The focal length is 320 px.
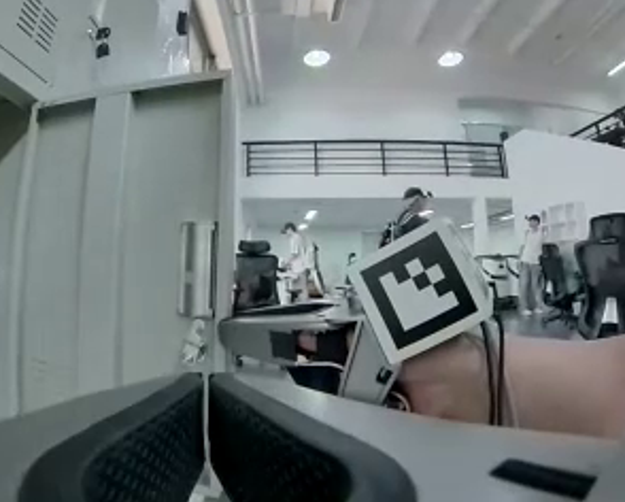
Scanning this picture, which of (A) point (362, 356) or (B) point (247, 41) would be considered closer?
(A) point (362, 356)

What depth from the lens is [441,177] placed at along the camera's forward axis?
20.921ft

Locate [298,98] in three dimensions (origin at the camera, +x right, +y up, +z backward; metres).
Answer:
(-0.158, 3.190, -6.487)

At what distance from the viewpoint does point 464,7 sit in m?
4.47

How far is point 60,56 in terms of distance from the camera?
11.46 inches

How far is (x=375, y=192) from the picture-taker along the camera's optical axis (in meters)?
6.52

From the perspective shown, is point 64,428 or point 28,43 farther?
point 28,43

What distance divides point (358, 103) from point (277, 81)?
1746mm

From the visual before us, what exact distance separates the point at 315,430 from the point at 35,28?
18.59 inches

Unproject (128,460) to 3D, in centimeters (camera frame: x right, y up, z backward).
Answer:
(-3.8, -5.0, -5.9)

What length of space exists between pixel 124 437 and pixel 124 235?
0.28 meters

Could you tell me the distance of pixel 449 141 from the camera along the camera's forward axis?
6.46 metres

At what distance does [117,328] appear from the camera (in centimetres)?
27.9

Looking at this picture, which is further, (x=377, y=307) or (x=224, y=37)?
(x=224, y=37)

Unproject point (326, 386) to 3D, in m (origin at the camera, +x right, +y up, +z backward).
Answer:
(0.013, -0.097, -0.234)

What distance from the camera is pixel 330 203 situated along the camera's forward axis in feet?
21.31

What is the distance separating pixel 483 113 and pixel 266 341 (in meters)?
7.84

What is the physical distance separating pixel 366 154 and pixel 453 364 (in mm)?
6809

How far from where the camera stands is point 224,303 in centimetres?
27.9

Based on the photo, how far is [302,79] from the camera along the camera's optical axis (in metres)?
6.37

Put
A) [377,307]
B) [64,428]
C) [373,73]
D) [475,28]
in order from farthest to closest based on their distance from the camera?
[373,73], [475,28], [377,307], [64,428]

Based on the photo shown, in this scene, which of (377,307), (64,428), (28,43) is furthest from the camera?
(28,43)

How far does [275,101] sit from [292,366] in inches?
277.66
